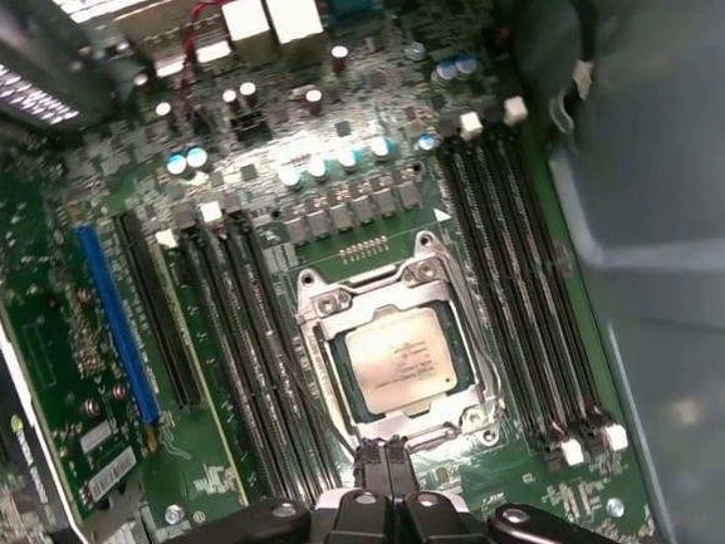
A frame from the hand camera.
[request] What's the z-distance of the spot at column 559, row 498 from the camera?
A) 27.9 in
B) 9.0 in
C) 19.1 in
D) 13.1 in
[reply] B) 9.0 in
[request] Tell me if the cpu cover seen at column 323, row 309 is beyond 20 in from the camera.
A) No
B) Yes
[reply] A) No
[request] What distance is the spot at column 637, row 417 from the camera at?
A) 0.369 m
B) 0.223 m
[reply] B) 0.223 m
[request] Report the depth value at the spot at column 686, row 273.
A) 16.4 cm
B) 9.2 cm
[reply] A) 16.4 cm
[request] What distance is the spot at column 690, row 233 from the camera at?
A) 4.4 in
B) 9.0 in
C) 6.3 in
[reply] C) 6.3 in
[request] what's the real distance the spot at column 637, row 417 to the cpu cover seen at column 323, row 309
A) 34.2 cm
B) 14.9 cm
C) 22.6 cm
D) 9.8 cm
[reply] B) 14.9 cm
